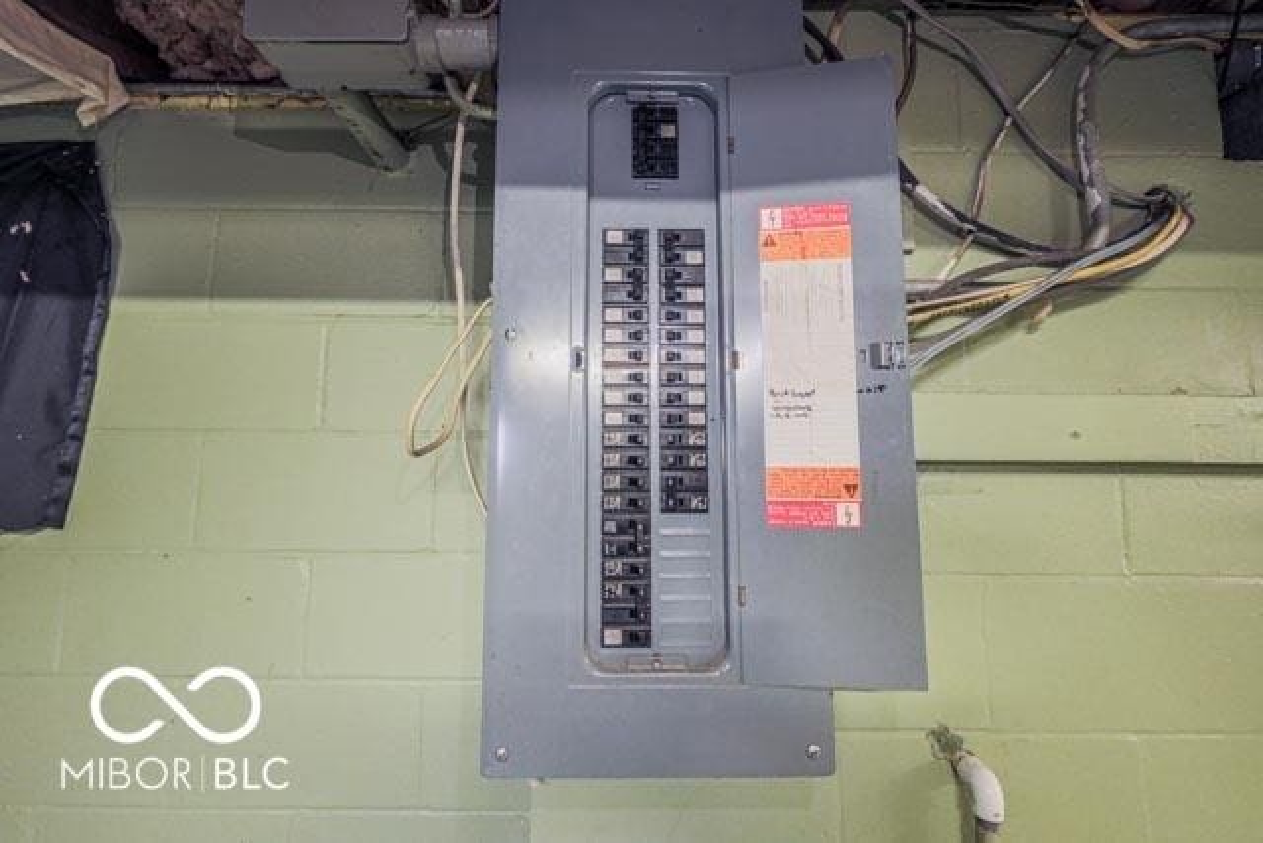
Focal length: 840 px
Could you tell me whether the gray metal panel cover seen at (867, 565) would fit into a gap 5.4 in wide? no
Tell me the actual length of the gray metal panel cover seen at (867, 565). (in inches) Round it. 26 in
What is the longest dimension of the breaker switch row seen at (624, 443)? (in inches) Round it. 18 in
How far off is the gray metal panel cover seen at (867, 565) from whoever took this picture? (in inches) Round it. 35 in
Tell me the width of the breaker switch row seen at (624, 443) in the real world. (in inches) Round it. 2 in
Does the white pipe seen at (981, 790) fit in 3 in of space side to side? yes
